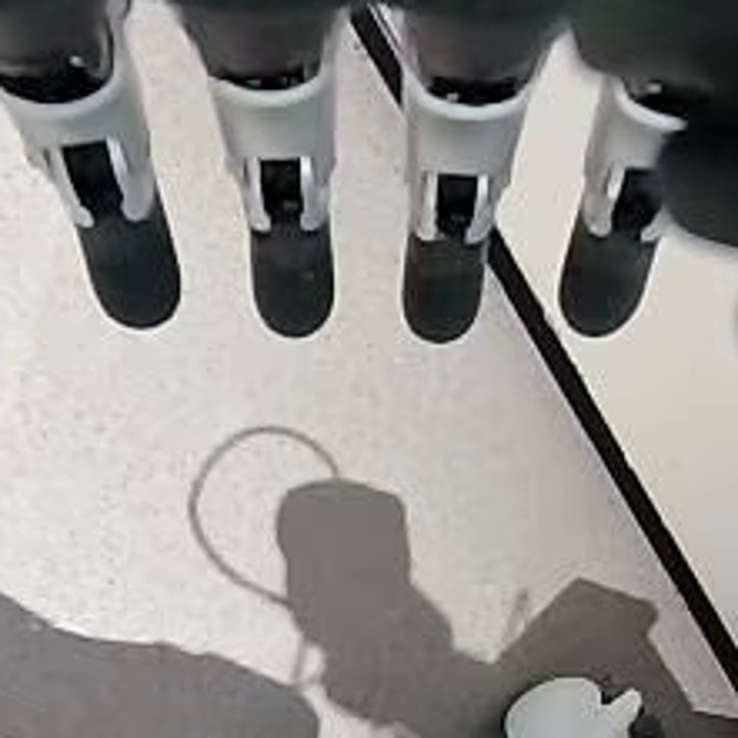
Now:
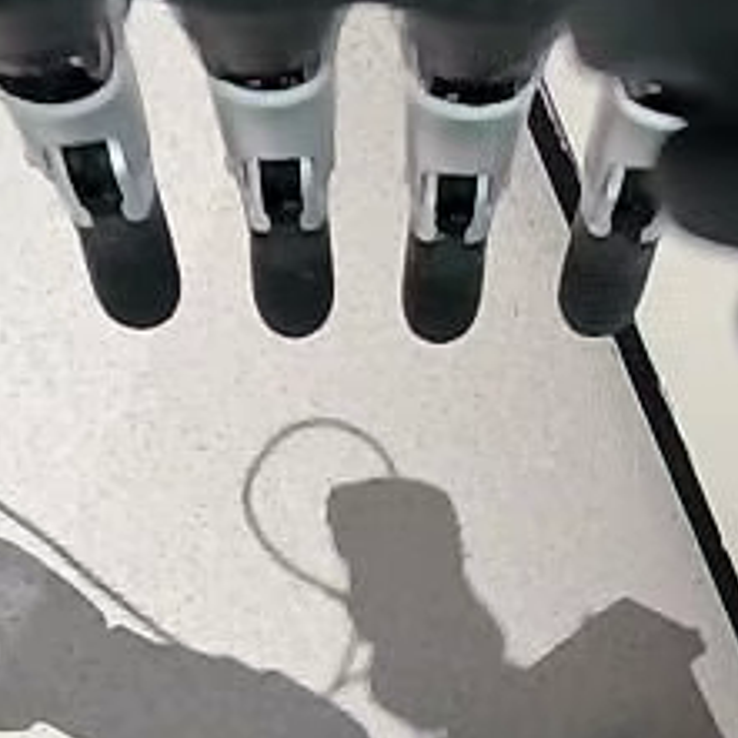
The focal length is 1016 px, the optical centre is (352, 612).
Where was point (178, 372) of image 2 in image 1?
[63, 355]
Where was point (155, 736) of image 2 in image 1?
[96, 727]
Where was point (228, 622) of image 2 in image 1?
[153, 601]
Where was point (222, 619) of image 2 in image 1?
[145, 598]
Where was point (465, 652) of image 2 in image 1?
[393, 599]
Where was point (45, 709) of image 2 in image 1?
out of view
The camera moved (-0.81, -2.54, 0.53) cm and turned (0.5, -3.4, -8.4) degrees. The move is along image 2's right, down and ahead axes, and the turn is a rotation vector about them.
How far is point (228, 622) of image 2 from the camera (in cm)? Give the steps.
Same point in image 1: (153, 601)
Lens distortion: small
Without the rotation = (153, 601) rotated by (-0.5, 3.4, 8.4) degrees = (218, 586)
Disparity in y = 586 - 622 = -36 px
Pixels from centre = 586 - 612 = -26 px
Depth = (focal length × move down - pixels from centre × move ahead) / disparity = (1016 × (-2.54) - (-26) × 0.53) / (-36) = (-2580.64 - (-13.78)) / (-36) = -2566.86 / (-36) = 71.3 cm
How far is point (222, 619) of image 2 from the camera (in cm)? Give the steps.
Same point in image 1: (145, 598)
Lens distortion: small
Without the rotation = (145, 598) rotated by (-0.5, 3.4, 8.4) degrees = (210, 582)
Disparity in y = 582 - 619 = -37 px
Pixels from centre = 582 - 612 = -30 px
Depth = (focal length × move down - pixels from centre × move ahead) / disparity = (1016 × (-2.54) - (-30) × 0.53) / (-37) = (-2580.64 - (-15.9)) / (-37) = -2564.74 / (-37) = 69.3 cm
